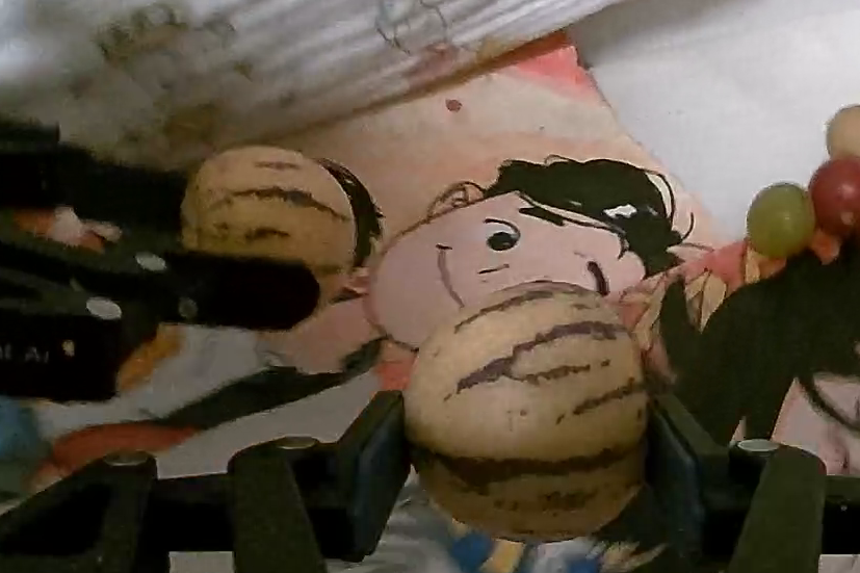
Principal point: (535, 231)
Output the position of the paler striped melon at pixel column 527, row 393 relative to the camera: x, y, z in cm, axes x right, y down, z forward. -> (0.0, 2.6, 11.9)
